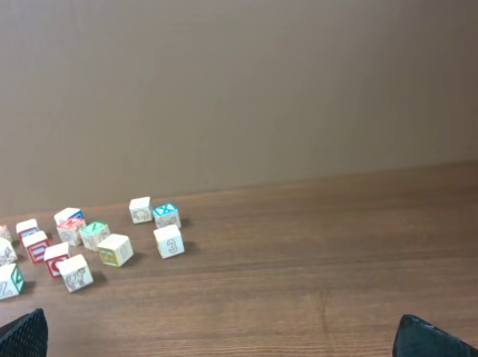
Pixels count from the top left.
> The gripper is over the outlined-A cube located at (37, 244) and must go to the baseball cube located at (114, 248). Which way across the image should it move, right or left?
Right.
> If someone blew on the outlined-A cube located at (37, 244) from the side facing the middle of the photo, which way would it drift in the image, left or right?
Left.
